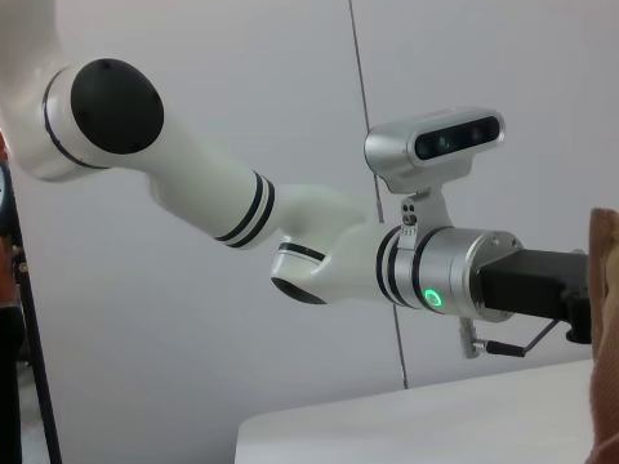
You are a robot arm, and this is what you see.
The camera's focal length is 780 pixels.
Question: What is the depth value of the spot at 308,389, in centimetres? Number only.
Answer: 90.1

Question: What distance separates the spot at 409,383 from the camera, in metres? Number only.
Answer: 0.909

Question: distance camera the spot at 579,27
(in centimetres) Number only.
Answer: 88.5

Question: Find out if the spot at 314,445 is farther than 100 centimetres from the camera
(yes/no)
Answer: no

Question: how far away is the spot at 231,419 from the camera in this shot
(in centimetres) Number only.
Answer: 89.8

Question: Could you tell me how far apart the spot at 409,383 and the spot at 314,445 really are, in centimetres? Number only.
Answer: 19.3

